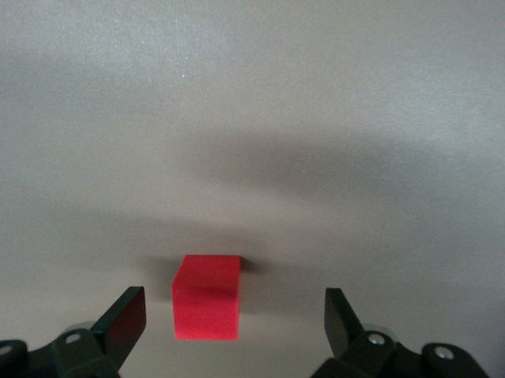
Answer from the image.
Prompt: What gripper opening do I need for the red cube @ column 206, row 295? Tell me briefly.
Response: Best guess: 35 mm.

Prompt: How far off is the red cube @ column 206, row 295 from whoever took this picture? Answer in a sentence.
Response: I'd estimate 159 mm.

